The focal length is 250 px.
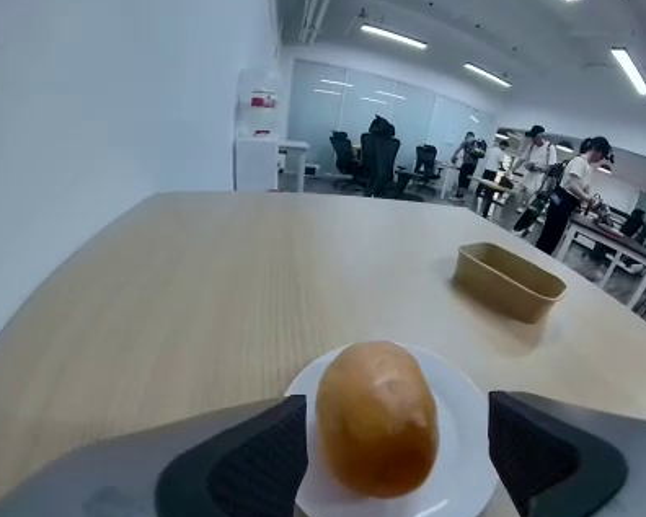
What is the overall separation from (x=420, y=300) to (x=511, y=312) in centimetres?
12.5

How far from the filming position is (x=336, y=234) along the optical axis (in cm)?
45.1

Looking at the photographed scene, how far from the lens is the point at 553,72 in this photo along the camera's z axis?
2.836m

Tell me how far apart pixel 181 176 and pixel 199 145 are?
0.231 metres

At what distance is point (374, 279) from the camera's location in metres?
0.315

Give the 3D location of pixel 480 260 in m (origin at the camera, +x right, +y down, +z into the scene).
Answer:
(0.261, 0.000, 0.354)

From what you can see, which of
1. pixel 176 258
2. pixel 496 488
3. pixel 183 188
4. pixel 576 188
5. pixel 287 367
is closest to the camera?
pixel 496 488

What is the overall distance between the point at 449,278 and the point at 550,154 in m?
3.423

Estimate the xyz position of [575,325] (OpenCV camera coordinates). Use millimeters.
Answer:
(341, 92, 216)

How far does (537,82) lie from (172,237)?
6.399 m

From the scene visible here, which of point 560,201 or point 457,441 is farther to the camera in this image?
point 560,201

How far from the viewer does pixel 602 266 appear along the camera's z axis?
2.357m

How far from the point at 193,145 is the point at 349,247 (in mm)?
852

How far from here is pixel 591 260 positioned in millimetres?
2558

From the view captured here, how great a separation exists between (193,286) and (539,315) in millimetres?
417

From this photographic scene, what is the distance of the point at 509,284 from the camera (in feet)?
0.784

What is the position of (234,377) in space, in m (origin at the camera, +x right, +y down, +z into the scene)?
(-0.071, 0.088, 0.179)

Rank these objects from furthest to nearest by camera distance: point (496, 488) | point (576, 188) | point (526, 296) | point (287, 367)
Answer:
point (576, 188) → point (526, 296) → point (287, 367) → point (496, 488)

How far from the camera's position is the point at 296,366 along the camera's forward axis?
0.620 ft

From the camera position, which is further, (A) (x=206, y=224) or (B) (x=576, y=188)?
(B) (x=576, y=188)

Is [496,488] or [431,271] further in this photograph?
[431,271]

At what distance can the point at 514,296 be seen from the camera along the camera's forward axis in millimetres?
236

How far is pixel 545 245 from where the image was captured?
1640 millimetres
